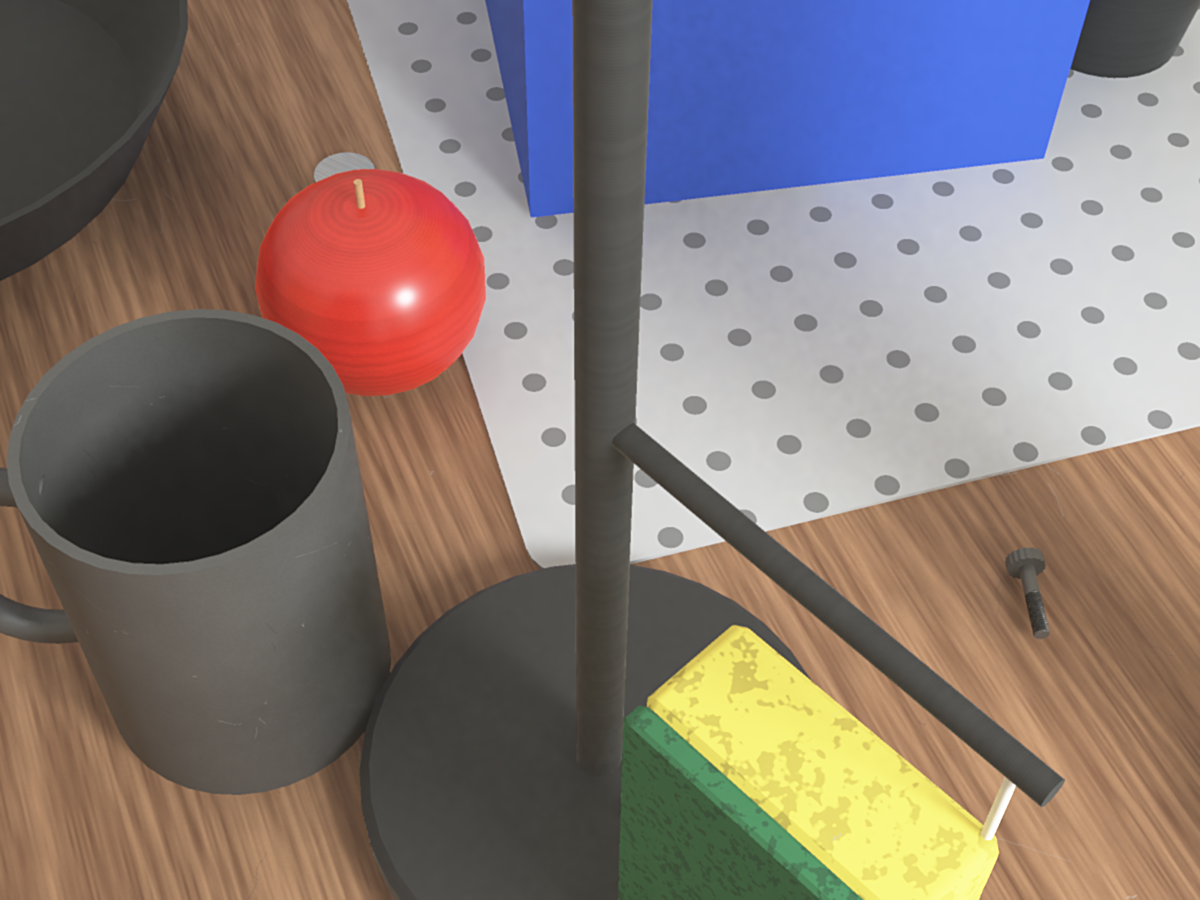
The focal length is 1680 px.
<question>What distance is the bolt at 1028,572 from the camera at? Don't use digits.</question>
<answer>Fifty-two centimetres</answer>
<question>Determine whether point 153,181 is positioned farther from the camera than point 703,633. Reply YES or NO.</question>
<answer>YES</answer>
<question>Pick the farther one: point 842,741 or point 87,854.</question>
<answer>Point 87,854</answer>
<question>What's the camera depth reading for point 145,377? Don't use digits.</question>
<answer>Forty-five centimetres</answer>
